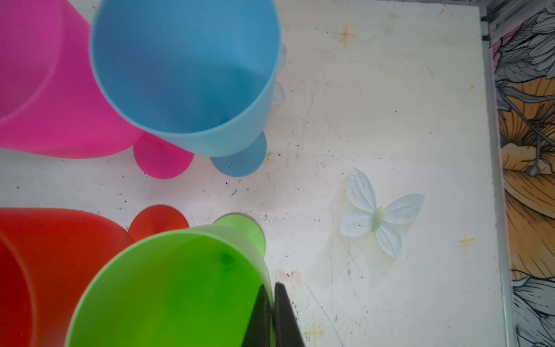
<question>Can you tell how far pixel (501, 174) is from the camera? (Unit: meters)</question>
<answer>0.279 m</answer>
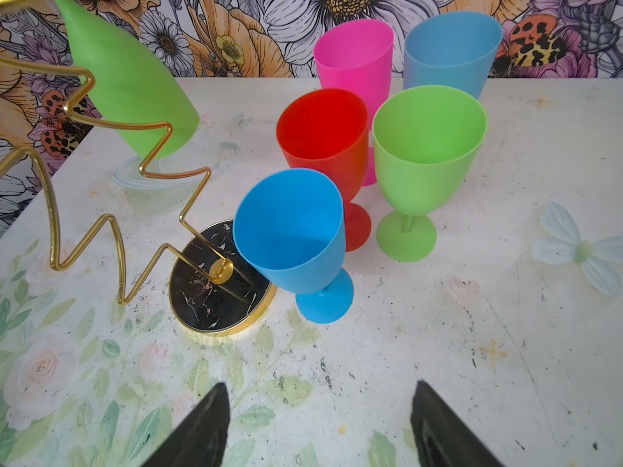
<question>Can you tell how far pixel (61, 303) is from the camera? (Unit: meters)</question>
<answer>0.423 m</answer>
